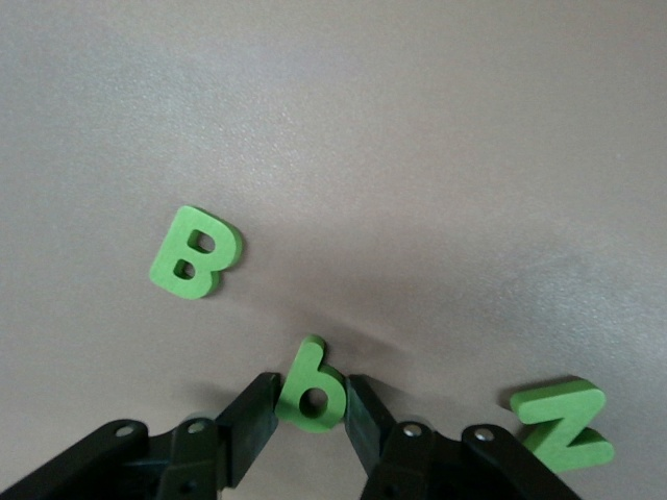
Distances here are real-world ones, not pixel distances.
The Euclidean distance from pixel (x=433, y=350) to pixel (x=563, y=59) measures 0.113 m.
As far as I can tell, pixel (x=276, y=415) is 0.149 m from the camera.
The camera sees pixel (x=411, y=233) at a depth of 0.147 m.
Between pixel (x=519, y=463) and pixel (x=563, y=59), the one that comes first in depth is pixel (x=519, y=463).
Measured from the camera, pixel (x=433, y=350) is 0.152 m away.
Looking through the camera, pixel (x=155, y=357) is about 0.154 m away.
